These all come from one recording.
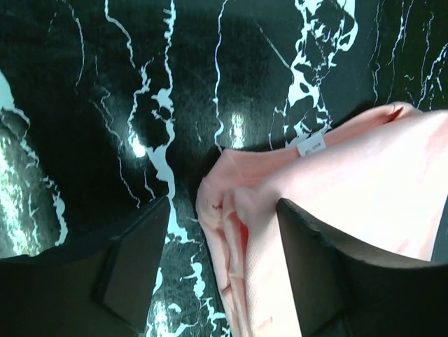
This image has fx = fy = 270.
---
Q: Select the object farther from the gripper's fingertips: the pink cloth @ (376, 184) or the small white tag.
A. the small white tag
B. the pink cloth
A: B
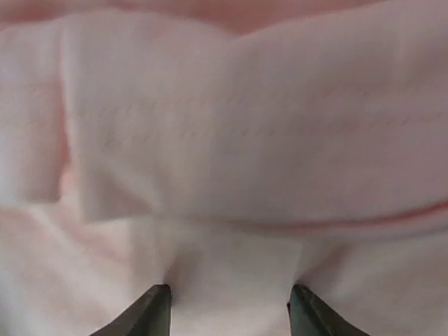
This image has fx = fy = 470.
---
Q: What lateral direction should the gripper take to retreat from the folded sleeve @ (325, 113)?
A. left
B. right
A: A
